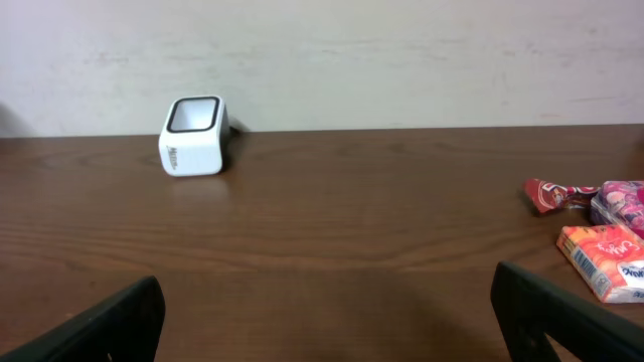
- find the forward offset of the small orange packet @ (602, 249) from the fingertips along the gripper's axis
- roughly 16.8 cm
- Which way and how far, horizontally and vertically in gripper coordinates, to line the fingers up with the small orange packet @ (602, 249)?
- right by 25.3 cm / down by 10.7 cm
